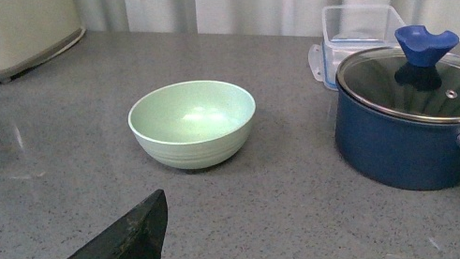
What distance lies between the green bowl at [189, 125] and the tips of the gripper? Round it.
=> 0.38 metres
